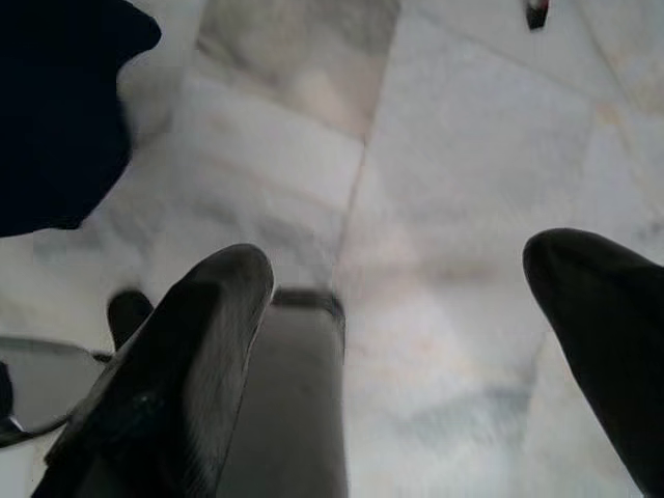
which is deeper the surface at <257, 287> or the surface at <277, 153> the surface at <277, 153>
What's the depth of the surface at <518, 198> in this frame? 60.8 centimeters
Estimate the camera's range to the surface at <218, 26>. 64.1 centimeters
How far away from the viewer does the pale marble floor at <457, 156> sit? 61.4 centimeters
